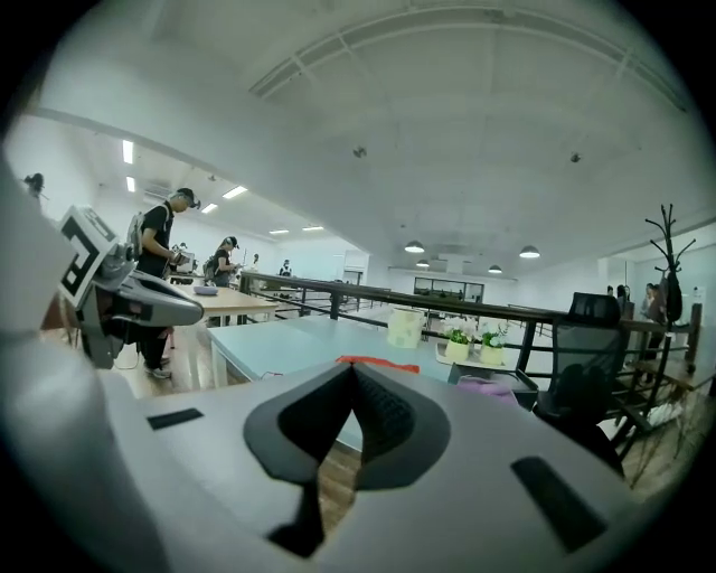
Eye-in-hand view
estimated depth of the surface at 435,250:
6039 mm
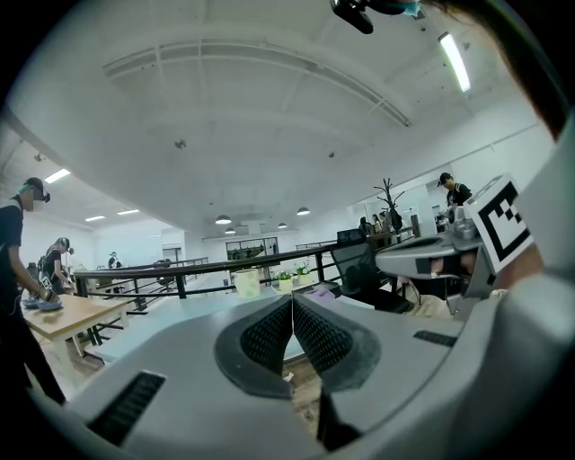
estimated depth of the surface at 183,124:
1802 mm
